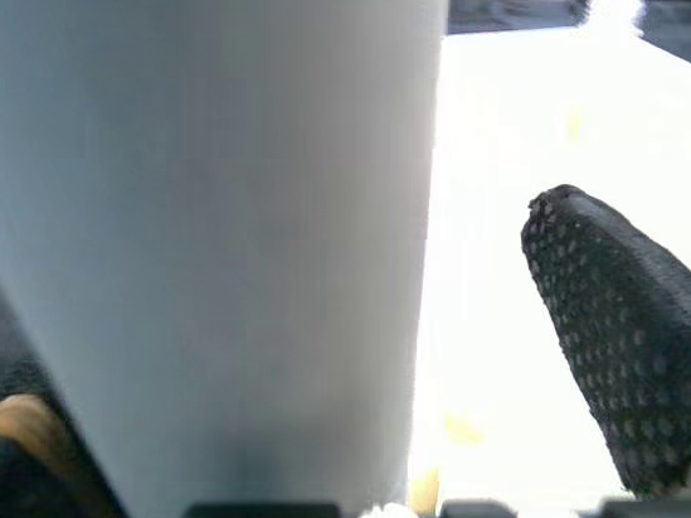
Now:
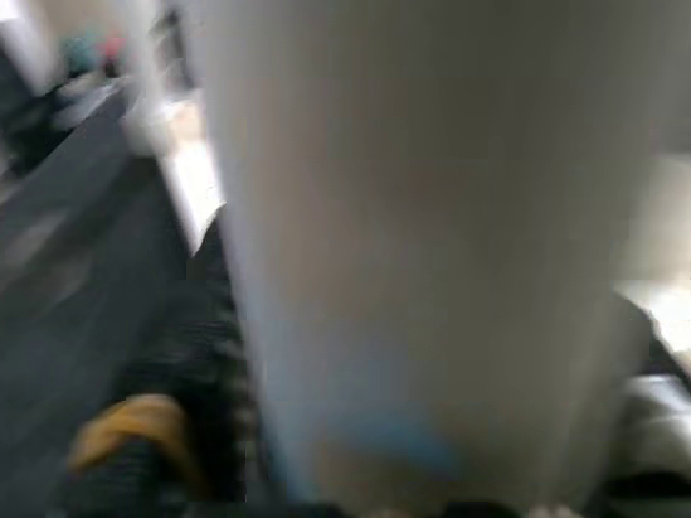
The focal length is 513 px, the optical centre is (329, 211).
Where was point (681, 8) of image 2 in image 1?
out of view
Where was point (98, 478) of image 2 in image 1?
on the gripper
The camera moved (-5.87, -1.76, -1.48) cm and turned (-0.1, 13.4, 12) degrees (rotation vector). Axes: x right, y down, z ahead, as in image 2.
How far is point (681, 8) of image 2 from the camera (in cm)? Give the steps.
In image 1: out of view, so can't triangulate
Estimated depth ≈ 4.6 cm
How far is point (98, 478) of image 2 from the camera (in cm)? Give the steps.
In image 1: it moves with the camera, so can't triangulate
Estimated depth ≈ 6.5 cm
